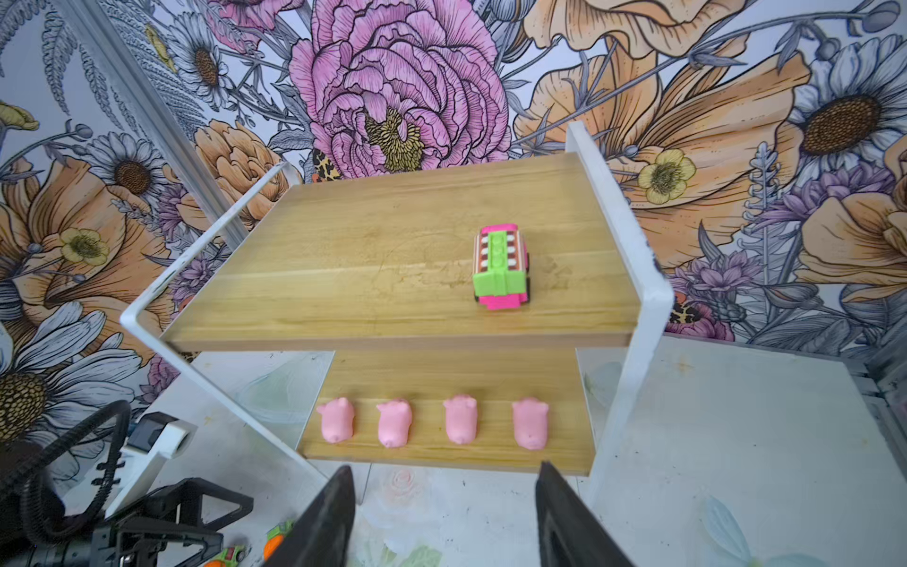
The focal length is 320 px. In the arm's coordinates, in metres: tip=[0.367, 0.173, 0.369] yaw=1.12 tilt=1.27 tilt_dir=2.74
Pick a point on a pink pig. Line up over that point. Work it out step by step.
Pink pig: pixel (461, 418)
Where the gripper would land: (454, 509)
Error right in the picture ≈ -0.011 m, after correcting for the viewing angle (in raw pixels, the point is right of the landing spot)
Error up in the picture ≈ 0.105 m
Picture right, in the arm's axes = (cos(yaw), sin(yaw)) = (cos(1.12), sin(1.12)) = (0.436, 0.900)
Picture up, in the arm's axes = (-sin(yaw), cos(yaw)) = (-0.900, 0.436)
Move = error right × picture right + error up × picture up = -0.011 × (0.436, 0.900) + 0.105 × (-0.900, 0.436) = (-0.099, 0.036) m
New position = tip + move = (0.367, 0.173) + (-0.099, 0.036) = (0.268, 0.209) m
Length of the move = √((-0.099)² + 0.036²) = 0.105 m
Already lined up (within 0.02 m)? 0.105 ≥ 0.02, so no
